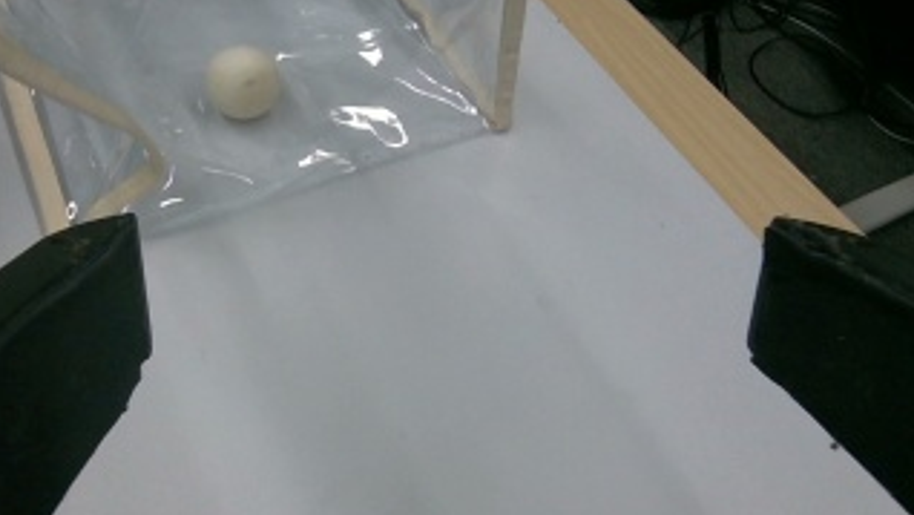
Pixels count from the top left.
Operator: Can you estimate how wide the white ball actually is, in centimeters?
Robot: Around 3.7 cm.
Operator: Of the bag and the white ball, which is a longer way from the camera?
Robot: The bag.
